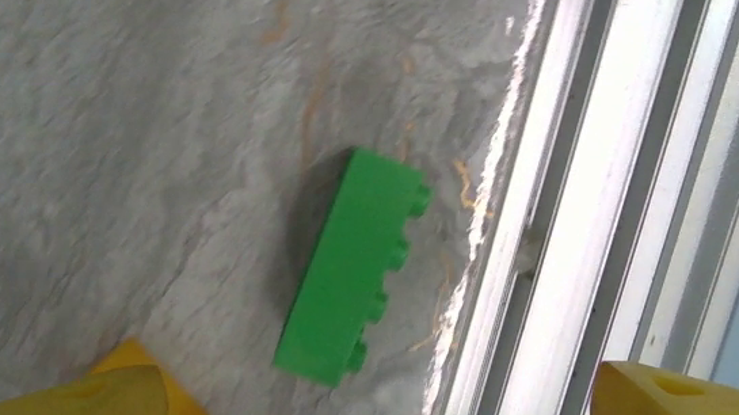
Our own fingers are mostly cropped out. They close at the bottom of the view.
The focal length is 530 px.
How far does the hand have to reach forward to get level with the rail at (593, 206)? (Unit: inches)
3.4 in
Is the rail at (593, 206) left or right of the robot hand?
Right
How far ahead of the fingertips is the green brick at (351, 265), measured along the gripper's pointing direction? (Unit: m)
0.051 m
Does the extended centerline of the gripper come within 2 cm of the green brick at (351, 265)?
Yes
